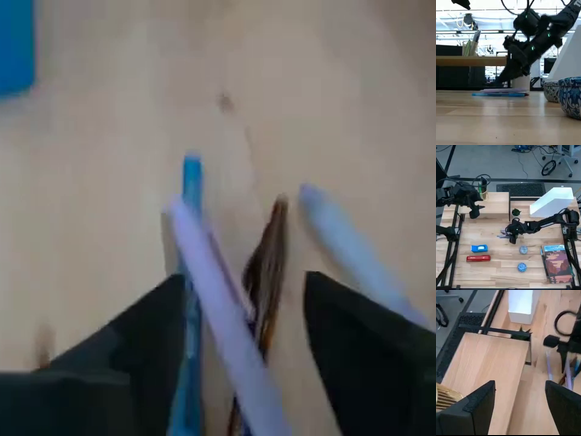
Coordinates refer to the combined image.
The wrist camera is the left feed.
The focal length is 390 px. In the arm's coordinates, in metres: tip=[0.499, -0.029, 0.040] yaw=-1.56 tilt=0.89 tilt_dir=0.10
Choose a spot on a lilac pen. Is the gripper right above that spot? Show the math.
Lilac pen: at (223, 316)
Going straight down, the gripper lands at: (247, 318)
Gap right in the picture ~ -0.008 m
Gap up in the picture ~ 0.000 m
Picture right, in the arm's axes = (cos(yaw), sin(yaw)) = (cos(-1.56), sin(-1.56)) = (0.011, -1.000)
Picture up, in the arm's axes = (-sin(yaw), cos(yaw)) = (1.000, 0.011)
Move = gap right * picture right + gap up * picture up = -0.008 * (0.011, -1.000) + 0.000 * (1.000, 0.011) = (0.000, 0.008) m
Goal = tip + move = (0.499, -0.029) + (0.000, 0.008) = (0.499, -0.021) m
Length of the move = sqrt(0.000**2 + 0.008**2) = 0.008 m
Lined up (within 0.02 m)? 0.008 < 0.02, so yes
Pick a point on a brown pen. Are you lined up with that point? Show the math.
Brown pen: at (268, 262)
Going straight down, the gripper lands at: (247, 318)
Gap right in the picture ~ 0.009 m
Gap up in the picture ~ 0.025 m
Picture right, in the arm's axes = (cos(yaw), sin(yaw)) = (cos(-1.56), sin(-1.56)) = (0.011, -1.000)
Picture up, in the arm's axes = (-sin(yaw), cos(yaw)) = (1.000, 0.011)
Move = gap right * picture right + gap up * picture up = 0.009 * (0.011, -1.000) + 0.025 * (1.000, 0.011) = (0.025, -0.009) m
Goal = tip + move = (0.499, -0.029) + (0.025, -0.009) = (0.524, -0.038) m
Length of the move = sqrt(0.025**2 + (-0.009)**2) = 0.027 m
Lined up (within 0.02 m)? 0.027 >= 0.02, so no
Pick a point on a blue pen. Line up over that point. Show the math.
Blue pen: at (189, 193)
Going straight down, the gripper lands at: (247, 318)
Gap right in the picture ~ -0.022 m
Gap up in the picture ~ 0.058 m
Picture right, in the arm's axes = (cos(yaw), sin(yaw)) = (cos(-1.56), sin(-1.56)) = (0.011, -1.000)
Picture up, in the arm's axes = (-sin(yaw), cos(yaw)) = (1.000, 0.011)
Move = gap right * picture right + gap up * picture up = -0.022 * (0.011, -1.000) + 0.058 * (1.000, 0.011) = (0.058, 0.023) m
Goal = tip + move = (0.499, -0.029) + (0.058, 0.023) = (0.557, -0.006) m
Length of the move = sqrt(0.058**2 + 0.023**2) = 0.062 m
Lined up before the move (within 0.02 m)? 0.062 >= 0.02, so no
